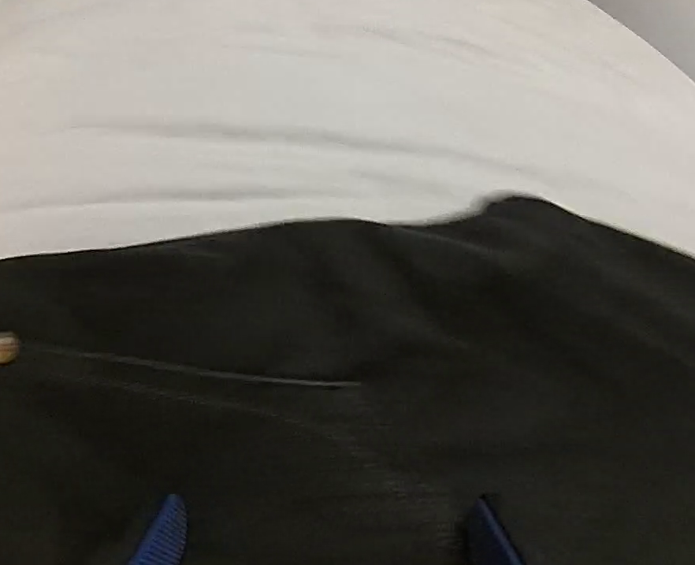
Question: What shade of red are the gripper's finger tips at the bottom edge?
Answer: They're blue, not red

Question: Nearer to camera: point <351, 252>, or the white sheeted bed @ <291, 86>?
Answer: point <351, 252>

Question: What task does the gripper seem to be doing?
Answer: Handling or folding a garment

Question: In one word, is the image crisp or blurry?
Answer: Blurry

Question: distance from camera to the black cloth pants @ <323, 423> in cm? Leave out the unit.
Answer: 11.3

